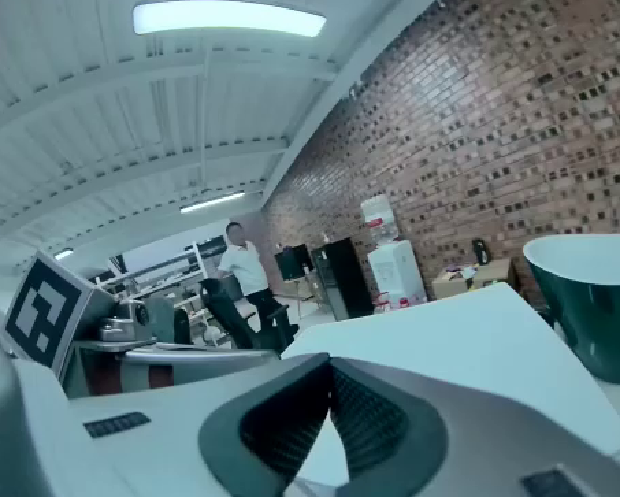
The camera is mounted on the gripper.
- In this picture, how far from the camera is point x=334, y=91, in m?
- approximately 1.86 m
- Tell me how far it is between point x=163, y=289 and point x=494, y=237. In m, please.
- approximately 4.62 m
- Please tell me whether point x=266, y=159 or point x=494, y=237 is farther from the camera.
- point x=266, y=159
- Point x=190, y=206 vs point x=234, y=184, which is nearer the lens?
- point x=190, y=206
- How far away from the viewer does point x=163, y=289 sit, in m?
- approximately 3.36 m
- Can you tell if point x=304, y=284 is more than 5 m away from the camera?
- no
